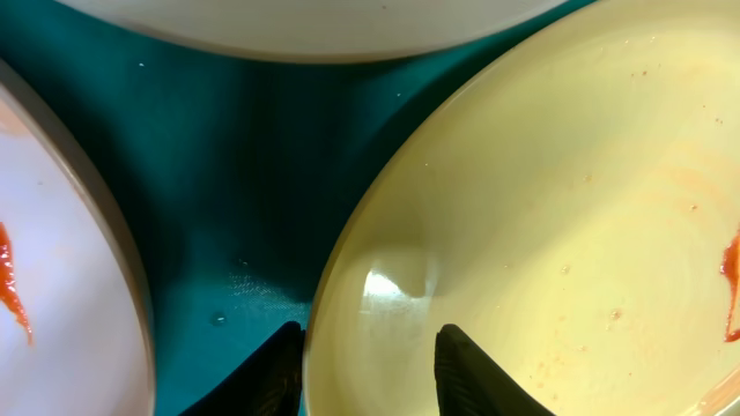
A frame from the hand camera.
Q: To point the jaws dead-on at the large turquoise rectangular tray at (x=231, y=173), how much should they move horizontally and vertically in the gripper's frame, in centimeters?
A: left by 3.3 cm, up by 4.0 cm
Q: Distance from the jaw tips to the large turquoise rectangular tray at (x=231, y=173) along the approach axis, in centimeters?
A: approximately 1.5 cm
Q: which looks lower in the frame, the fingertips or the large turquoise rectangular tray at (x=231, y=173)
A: the fingertips
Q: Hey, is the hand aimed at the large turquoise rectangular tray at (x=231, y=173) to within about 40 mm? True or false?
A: false
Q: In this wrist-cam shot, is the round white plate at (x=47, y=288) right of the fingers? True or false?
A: false
